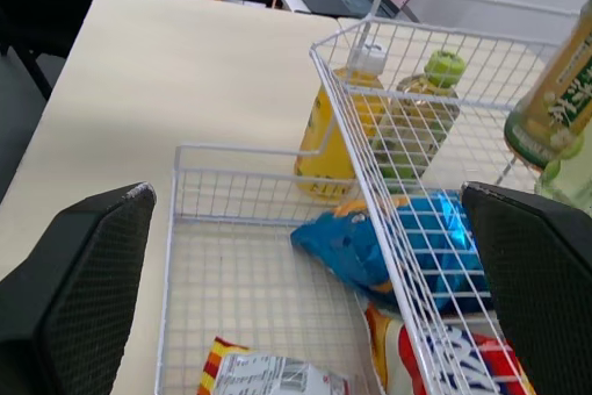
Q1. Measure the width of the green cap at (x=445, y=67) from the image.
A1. Just about 28 mm.

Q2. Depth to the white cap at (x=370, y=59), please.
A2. 350 mm, roughly.

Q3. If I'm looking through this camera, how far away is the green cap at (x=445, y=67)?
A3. Somewhere near 372 mm.

